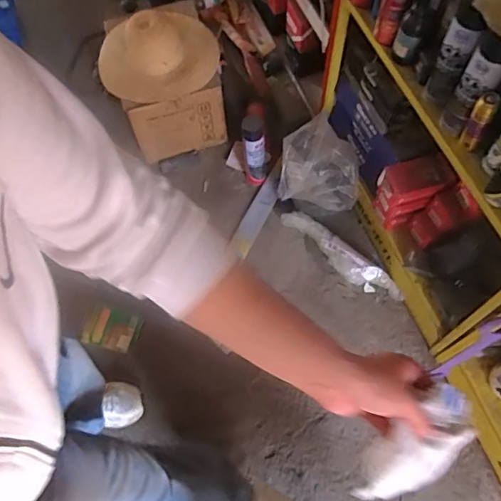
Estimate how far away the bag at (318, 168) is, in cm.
149.3
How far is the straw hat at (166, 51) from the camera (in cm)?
149.7
